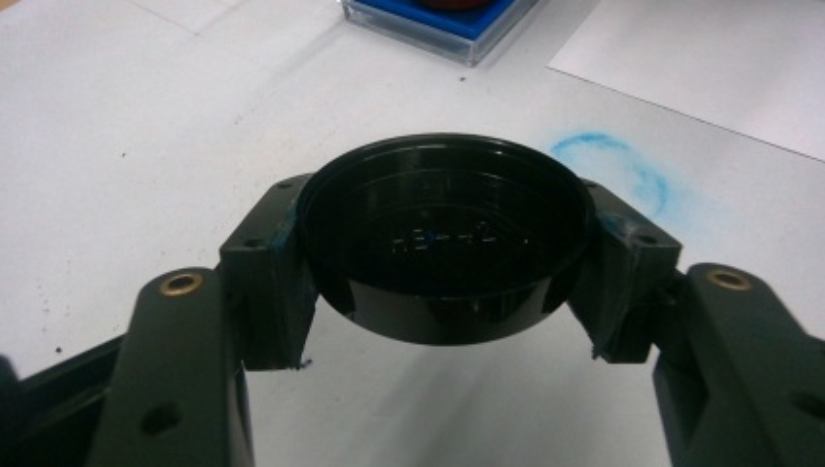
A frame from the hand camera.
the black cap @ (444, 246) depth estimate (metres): 0.10
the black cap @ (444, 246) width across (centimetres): 6
